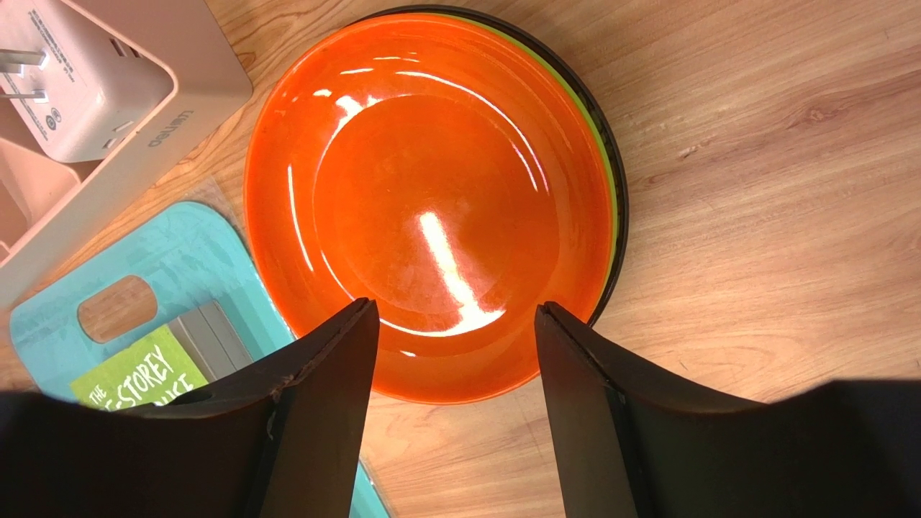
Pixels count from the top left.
**Question:** Would the dark plate at (622, 215) get closer to the centre if the camera's view shifted left? Format: JSON
**Answer:** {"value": "no"}

**Question:** Which way should the wrist camera pan, right or left, to bring the dark plate at (622, 215) to the middle of the image? Format: JSON
**Answer:** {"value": "right"}

